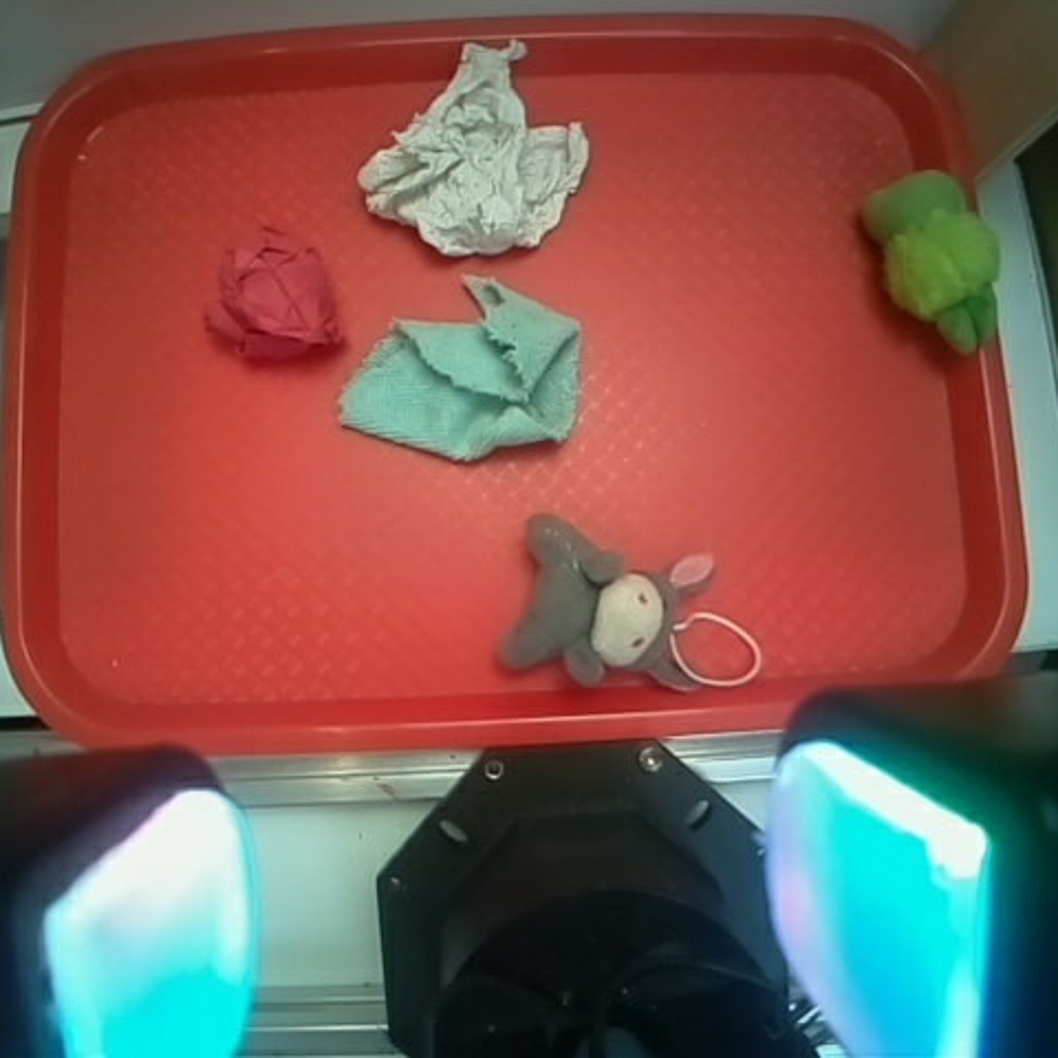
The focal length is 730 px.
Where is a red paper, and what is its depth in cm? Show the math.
Position in the image: (276, 296)
Endpoints: (257, 235), (281, 361)
Size in the image = sqrt((281 - 257)**2 + (361 - 235)**2) = 128 px
True size ~ 4.4 cm
Distance = focal length * true size / size in the image = 730 * 4.4 / 128 = 25.1 cm
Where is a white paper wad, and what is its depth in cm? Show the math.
Position in the image: (474, 168)
Endpoints: (427, 111), (558, 222)
Size in the image = sqrt((558 - 427)**2 + (222 - 111)**2) = 172 px
True size ~ 6.4 cm
Distance = focal length * true size / size in the image = 730 * 6.4 / 172 = 27.2 cm
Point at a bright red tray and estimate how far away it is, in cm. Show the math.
Position in the image: (796, 552)
Endpoints: (5, 406), (1002, 360)
Size in the image = sqrt((1002 - 5)**2 + (406 - 360)**2) = 998 px
True size ~ 38.7 cm
Distance = focal length * true size / size in the image = 730 * 38.7 / 998 = 28.3 cm
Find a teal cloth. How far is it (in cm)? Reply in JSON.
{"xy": [470, 375], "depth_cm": 26.0}
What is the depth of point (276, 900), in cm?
26.9
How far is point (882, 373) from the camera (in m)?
0.286
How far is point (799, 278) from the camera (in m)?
0.288
